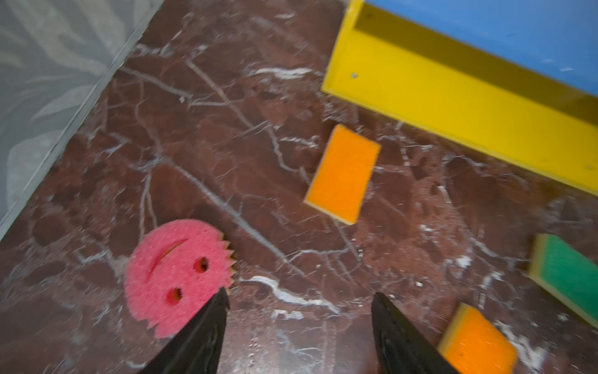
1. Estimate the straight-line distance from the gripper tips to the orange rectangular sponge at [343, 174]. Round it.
0.20 meters
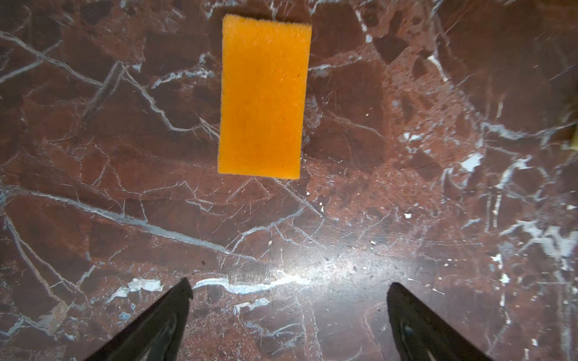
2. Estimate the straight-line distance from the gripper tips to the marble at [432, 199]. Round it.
0.18 meters
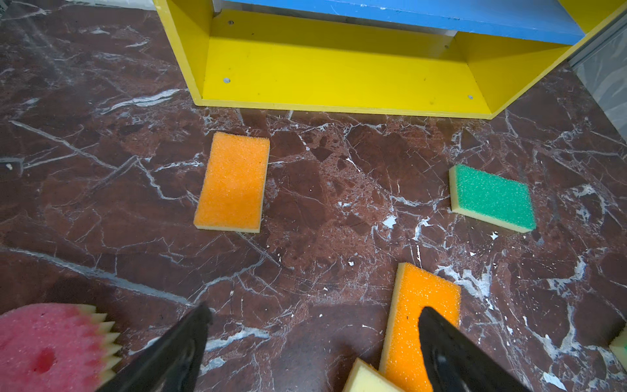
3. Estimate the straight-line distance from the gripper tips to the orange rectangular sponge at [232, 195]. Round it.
0.19 meters
